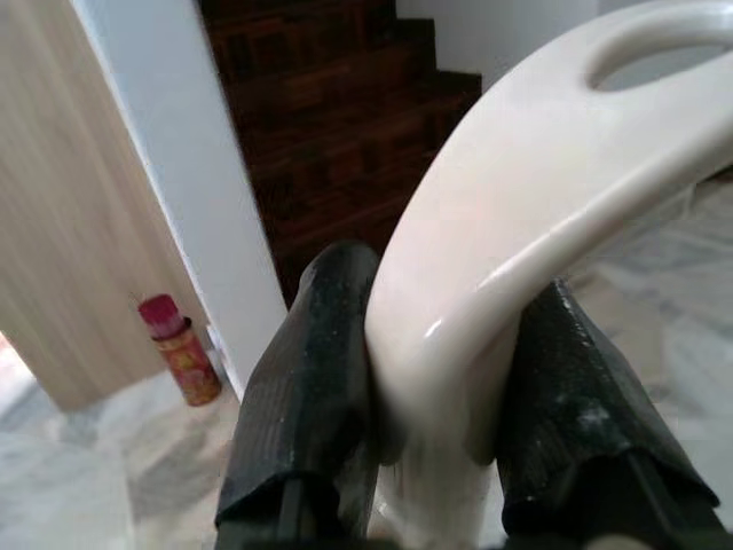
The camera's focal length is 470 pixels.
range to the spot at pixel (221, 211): 82.5 cm
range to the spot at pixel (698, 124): 6.7 cm
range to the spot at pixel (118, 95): 68.0 cm
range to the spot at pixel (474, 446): 6.8 cm
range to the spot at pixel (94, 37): 62.8 cm
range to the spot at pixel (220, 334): 90.9 cm
